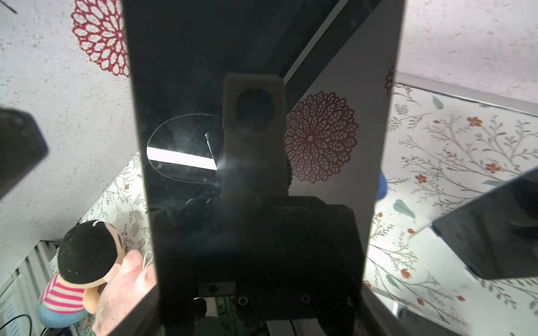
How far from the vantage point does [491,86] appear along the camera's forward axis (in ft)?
1.176

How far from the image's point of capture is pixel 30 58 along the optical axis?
355mm

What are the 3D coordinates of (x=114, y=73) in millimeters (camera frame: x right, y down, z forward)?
(-375, -216, 469)

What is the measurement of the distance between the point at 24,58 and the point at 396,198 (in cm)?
69.3

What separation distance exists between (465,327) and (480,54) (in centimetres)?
37.4

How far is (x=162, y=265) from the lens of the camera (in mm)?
68

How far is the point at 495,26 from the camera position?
30.1cm

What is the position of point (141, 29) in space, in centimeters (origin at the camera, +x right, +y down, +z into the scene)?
(-3.5, -3.6, 5.3)

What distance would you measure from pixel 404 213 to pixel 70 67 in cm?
68.1

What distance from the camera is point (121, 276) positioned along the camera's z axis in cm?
30.9

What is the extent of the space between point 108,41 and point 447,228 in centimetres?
69.3

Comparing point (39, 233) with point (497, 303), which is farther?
point (39, 233)

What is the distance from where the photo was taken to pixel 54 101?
0.405 meters

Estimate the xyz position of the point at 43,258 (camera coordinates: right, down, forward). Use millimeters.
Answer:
(-545, 205, 465)

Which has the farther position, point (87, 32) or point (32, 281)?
point (32, 281)

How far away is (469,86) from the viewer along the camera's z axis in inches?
14.70

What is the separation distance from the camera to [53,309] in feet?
1.073

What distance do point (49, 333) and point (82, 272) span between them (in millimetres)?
156

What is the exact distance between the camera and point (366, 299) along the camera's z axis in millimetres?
81

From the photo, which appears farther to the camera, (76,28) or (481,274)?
(76,28)

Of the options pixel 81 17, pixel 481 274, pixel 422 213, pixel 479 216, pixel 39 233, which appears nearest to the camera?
pixel 479 216

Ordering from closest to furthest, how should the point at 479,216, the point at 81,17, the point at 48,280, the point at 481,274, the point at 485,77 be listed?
the point at 479,216 < the point at 481,274 < the point at 485,77 < the point at 81,17 < the point at 48,280

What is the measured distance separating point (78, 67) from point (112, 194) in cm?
27.5
